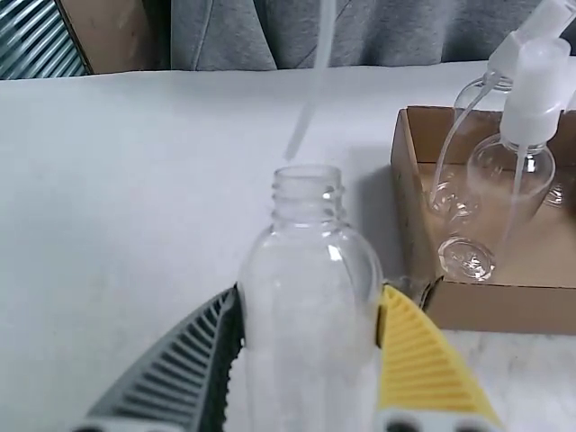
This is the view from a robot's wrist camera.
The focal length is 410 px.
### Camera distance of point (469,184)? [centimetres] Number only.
22.7

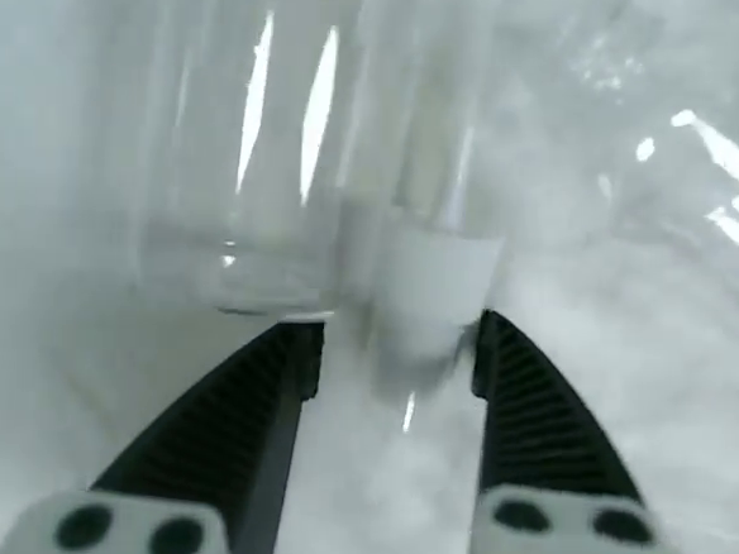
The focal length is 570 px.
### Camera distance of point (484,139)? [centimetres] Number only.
12.1

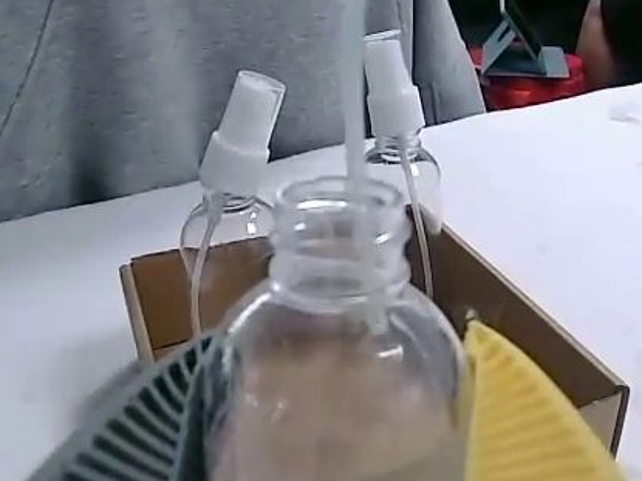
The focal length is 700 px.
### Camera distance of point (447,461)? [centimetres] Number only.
10.4

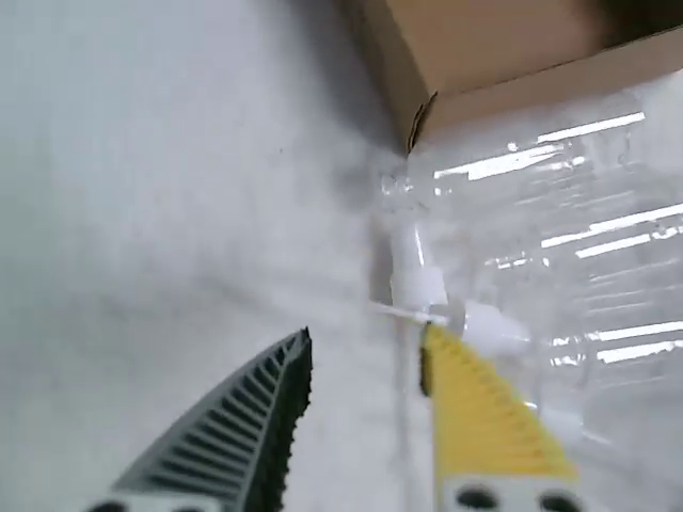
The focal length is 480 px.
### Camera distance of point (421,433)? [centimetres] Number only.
19.4

